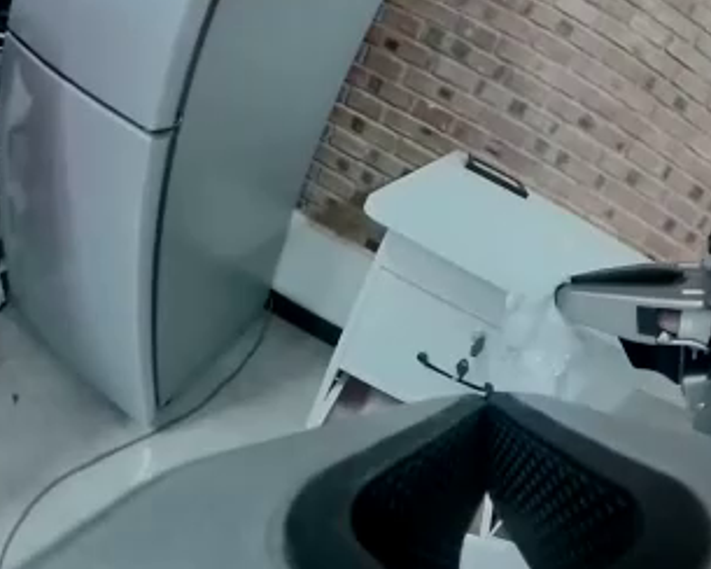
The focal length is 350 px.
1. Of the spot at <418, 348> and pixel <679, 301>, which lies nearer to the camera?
pixel <679, 301>
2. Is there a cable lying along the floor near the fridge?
Yes, a cable runs along the floor near the fridge.
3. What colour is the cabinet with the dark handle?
White
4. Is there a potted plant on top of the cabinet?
No, there is no potted plant on the cabinet.
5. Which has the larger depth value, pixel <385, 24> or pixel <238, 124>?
pixel <385, 24>
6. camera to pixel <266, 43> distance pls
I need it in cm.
50.9 cm
